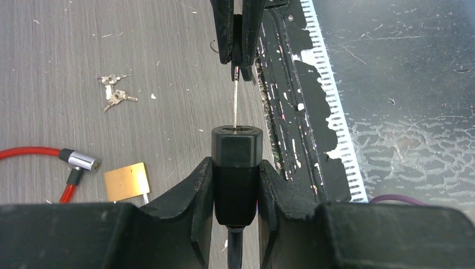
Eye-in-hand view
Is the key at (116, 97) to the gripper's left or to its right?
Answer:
left
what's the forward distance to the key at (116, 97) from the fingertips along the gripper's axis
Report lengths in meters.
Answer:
0.242
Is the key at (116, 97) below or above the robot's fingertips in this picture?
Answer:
above
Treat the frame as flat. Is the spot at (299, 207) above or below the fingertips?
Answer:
below
